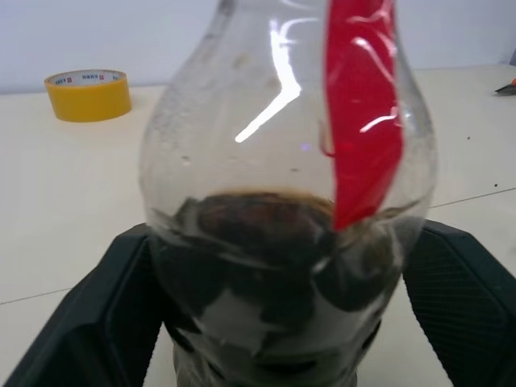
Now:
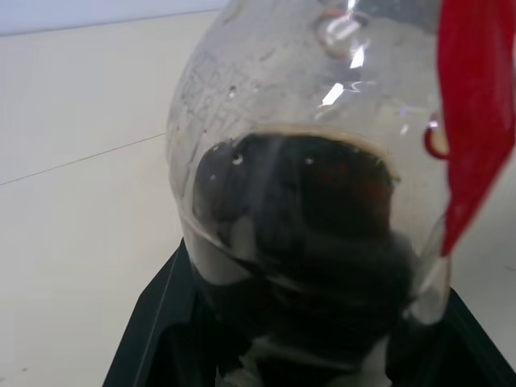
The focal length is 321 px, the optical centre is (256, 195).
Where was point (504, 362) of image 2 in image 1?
on the gripper
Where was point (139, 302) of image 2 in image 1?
on the gripper
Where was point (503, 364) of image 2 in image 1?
on the gripper
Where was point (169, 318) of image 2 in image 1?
on the gripper
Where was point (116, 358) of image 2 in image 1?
on the gripper
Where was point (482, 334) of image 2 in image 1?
on the gripper
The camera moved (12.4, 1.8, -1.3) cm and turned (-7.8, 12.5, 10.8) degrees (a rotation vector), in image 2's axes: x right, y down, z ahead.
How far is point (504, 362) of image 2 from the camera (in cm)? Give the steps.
Same point in image 1: it moves with the camera, so can't triangulate
Depth ≈ 6.2 cm
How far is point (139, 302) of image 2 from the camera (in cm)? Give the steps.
Same point in image 1: it moves with the camera, so can't triangulate
Depth ≈ 6.5 cm
